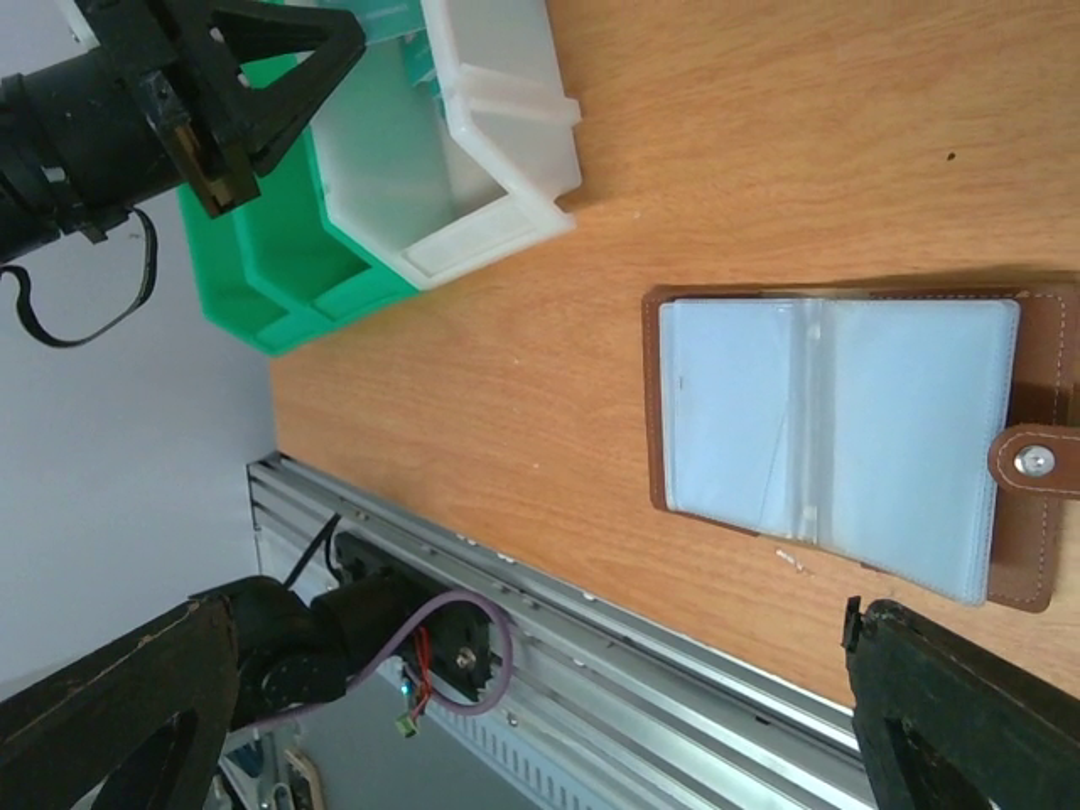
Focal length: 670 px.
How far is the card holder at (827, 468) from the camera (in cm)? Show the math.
Actual size ≈ 9.8 cm
Opposite edges: (860, 289), (860, 561)
Apparent size = 561 − 289 = 272 px
Distance from the camera = focal length × actual size / apparent size = 670 × 9.8 / 272 = 24.1 cm
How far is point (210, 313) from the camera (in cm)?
52.7
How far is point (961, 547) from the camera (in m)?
0.205
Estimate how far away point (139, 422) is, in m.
0.645
